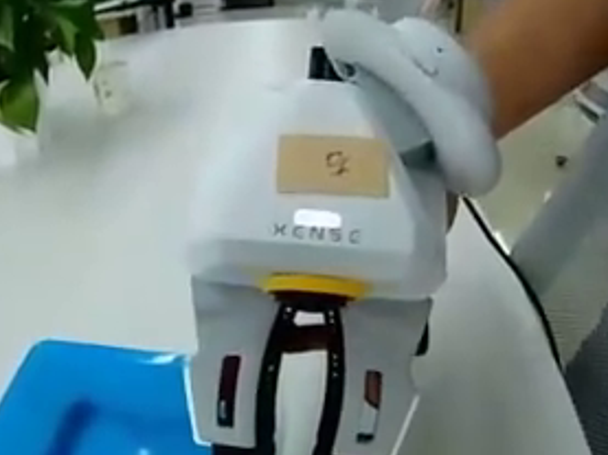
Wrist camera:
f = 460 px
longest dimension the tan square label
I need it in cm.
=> 3
